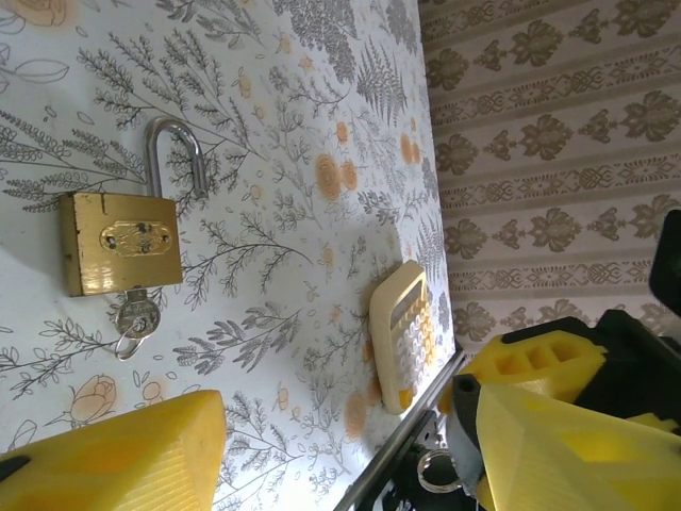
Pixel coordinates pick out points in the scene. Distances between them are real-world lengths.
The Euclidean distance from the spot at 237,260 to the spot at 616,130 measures 0.59 meters.
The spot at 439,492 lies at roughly 0.39 meters from the camera.
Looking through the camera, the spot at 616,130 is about 0.58 meters away.
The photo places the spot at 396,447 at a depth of 0.42 meters.
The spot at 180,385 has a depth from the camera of 0.20 meters.
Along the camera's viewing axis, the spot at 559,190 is 0.62 meters out.
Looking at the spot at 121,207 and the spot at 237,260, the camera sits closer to the spot at 121,207.
